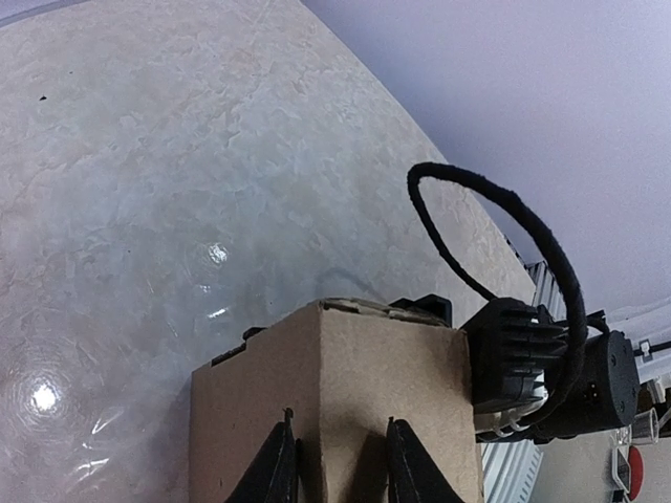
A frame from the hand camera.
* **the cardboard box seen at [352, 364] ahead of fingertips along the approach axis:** 0.5 inches
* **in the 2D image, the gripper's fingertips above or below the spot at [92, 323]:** below
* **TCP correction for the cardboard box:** right: 0.1 inches, up: 0.6 inches
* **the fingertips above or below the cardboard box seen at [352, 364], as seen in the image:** below
